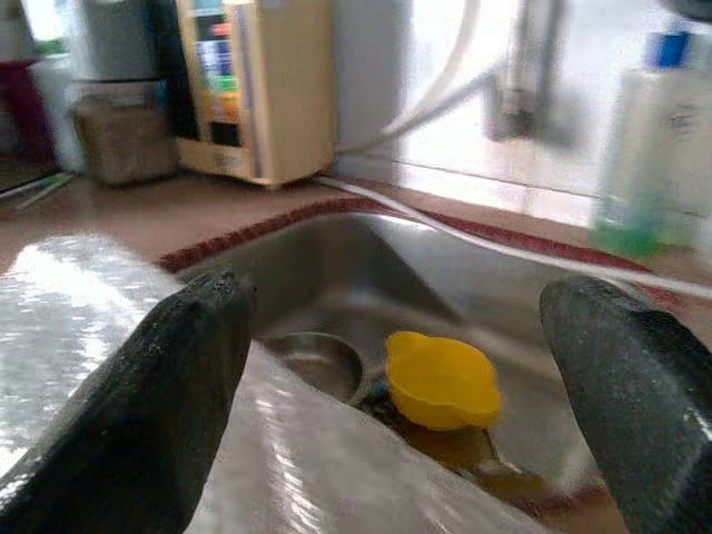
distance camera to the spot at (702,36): 15.3 in.
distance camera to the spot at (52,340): 10.9 in.
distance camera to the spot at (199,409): 2.8 in.
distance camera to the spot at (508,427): 16.5 in.
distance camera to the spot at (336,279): 24.6 in.
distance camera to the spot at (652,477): 2.6 in.
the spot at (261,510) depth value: 6.9 in.
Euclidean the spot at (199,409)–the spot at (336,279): 21.8 in.
